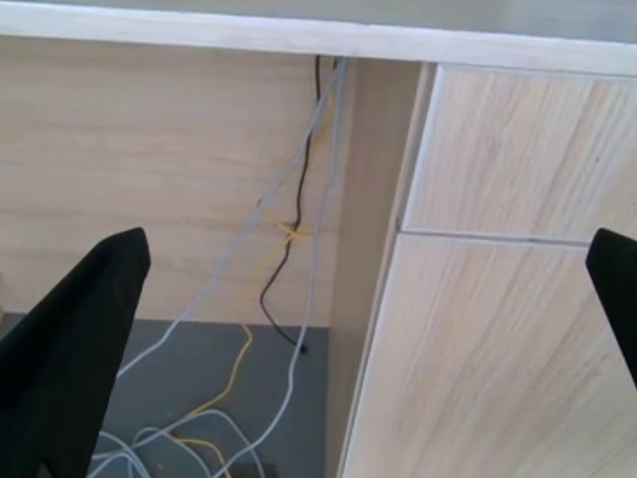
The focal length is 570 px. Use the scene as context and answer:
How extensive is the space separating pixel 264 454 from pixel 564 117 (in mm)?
1030

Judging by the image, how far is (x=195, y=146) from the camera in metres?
1.047

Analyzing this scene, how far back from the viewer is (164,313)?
1.396 m

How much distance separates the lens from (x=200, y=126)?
1.016 meters

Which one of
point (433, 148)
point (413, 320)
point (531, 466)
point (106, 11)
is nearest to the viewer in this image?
point (106, 11)

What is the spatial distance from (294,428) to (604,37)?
1.080 meters

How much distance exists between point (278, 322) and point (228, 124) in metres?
0.552

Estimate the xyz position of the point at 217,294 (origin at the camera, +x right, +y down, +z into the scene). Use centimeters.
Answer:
(-22.5, 13.3, 132.8)

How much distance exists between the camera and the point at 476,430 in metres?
0.623

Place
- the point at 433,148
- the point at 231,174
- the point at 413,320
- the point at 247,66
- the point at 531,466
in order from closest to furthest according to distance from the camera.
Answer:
the point at 433,148
the point at 413,320
the point at 531,466
the point at 247,66
the point at 231,174

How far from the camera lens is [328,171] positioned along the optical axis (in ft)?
3.458

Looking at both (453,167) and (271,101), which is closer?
(453,167)

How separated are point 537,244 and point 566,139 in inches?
3.53

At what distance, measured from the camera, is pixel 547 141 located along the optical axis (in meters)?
0.374

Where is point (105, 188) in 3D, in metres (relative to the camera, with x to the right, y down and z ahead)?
(-0.406, -0.093, 1.127)

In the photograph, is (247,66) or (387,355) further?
(247,66)

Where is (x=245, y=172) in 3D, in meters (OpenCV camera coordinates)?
(-0.129, -0.118, 1.081)

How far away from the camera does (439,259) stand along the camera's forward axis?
0.447m

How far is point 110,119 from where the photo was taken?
1017mm

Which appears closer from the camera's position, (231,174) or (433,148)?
(433,148)

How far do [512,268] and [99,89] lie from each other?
0.787 meters

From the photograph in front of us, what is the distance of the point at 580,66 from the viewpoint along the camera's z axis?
1.071ft

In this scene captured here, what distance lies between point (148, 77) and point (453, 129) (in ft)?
2.317
